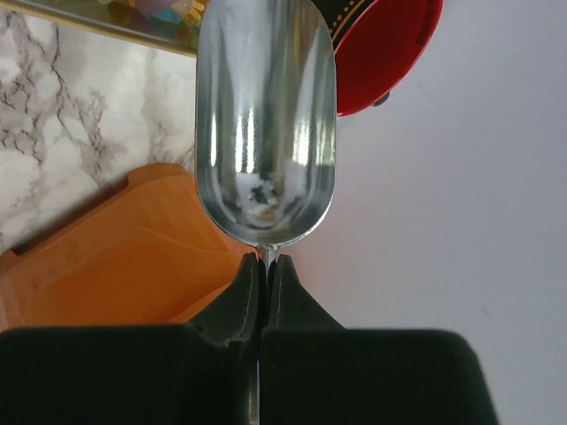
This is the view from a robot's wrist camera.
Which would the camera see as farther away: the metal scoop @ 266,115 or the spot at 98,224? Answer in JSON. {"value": "spot at 98,224"}
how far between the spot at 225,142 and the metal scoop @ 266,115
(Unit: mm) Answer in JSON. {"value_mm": 18}
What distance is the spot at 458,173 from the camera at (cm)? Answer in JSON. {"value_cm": 42.3}
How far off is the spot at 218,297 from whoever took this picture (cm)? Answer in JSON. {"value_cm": 9.5}
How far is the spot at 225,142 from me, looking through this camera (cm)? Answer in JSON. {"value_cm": 13.0}
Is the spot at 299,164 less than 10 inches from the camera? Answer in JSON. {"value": true}
